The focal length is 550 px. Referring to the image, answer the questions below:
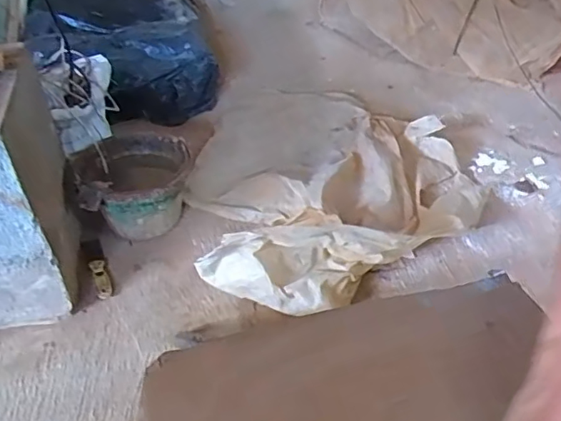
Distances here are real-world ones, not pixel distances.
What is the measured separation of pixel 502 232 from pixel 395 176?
26.0 centimetres

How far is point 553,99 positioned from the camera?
65.77 inches

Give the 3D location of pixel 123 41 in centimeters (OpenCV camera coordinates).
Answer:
(-45.0, -48.5, 159.1)

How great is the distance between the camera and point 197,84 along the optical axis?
1.526m

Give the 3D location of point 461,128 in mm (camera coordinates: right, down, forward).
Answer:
(505, -228, 1547)

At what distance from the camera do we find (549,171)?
4.511 feet

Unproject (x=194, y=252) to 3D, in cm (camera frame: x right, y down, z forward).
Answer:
(-18.5, 9.1, 119.2)

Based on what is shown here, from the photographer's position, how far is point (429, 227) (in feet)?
3.838

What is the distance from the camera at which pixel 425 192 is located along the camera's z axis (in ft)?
4.258

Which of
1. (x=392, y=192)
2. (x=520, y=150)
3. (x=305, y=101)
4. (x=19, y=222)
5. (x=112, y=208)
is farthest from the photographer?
(x=305, y=101)

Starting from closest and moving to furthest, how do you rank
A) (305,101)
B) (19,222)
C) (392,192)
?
1. (19,222)
2. (392,192)
3. (305,101)

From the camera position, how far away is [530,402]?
11.29 inches

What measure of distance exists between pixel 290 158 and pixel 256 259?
531mm

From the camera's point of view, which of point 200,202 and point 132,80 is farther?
point 132,80

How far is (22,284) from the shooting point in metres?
0.986

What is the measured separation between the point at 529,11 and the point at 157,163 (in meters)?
1.228

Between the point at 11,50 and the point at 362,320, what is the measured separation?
91.5 centimetres

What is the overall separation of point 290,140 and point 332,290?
0.579m

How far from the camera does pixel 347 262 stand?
1.027 m

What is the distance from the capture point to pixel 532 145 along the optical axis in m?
1.471

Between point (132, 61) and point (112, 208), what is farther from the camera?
point (132, 61)

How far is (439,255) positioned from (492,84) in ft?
2.735

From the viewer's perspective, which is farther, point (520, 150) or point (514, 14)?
point (514, 14)
